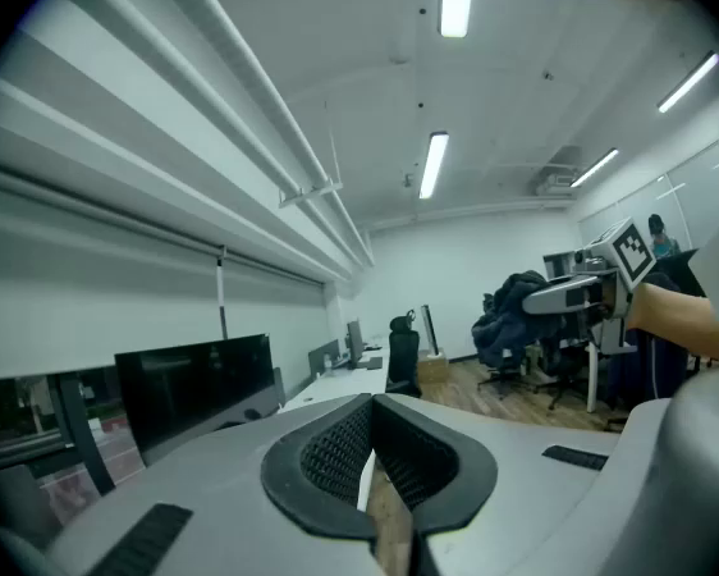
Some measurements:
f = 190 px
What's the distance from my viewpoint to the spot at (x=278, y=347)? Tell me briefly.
Somewhere near 1.57 meters.
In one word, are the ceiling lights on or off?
On
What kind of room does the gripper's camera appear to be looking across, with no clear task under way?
an office or workspace
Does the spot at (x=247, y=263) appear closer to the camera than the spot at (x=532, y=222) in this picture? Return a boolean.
true
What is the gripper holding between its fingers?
nothing, it is empty
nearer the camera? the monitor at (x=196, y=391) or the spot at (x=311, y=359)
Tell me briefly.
That's the monitor at (x=196, y=391).
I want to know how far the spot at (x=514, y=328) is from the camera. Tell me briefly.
0.20 meters.
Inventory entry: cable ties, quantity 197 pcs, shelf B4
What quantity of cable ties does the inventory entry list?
197 pcs
